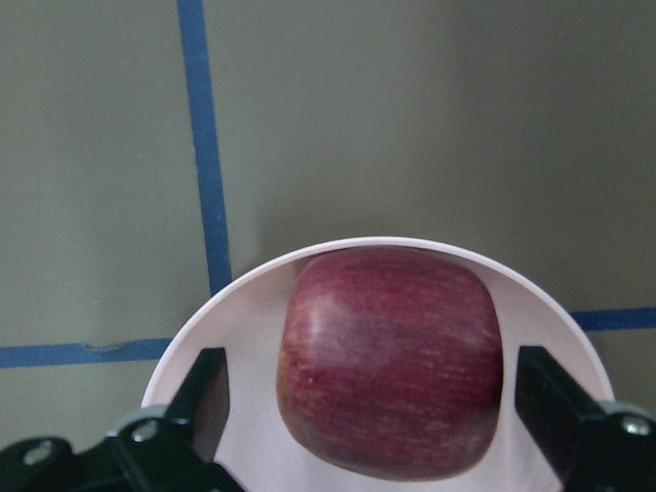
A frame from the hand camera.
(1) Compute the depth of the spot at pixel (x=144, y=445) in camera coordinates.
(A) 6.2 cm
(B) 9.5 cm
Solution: (B) 9.5 cm
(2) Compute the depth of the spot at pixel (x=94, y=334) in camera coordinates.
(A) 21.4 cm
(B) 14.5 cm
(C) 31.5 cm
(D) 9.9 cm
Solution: (A) 21.4 cm
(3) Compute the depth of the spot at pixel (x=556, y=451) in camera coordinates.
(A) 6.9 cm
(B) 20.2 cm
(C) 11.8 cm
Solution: (C) 11.8 cm
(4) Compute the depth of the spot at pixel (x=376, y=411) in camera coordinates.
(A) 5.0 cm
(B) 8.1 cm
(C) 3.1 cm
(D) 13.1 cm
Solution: (D) 13.1 cm
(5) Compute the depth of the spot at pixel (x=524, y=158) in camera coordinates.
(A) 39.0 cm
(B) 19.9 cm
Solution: (B) 19.9 cm
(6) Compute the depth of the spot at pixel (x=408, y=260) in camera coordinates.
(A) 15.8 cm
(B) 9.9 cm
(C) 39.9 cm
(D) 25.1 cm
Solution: (A) 15.8 cm
